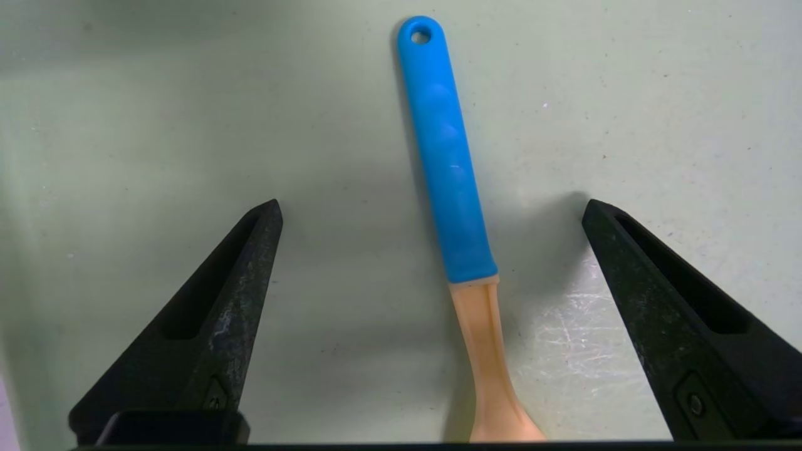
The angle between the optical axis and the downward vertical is 8°.
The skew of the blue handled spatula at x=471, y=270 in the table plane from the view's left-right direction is 75°.
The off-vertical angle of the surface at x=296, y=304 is 90°.
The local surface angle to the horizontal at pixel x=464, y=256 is 5°.
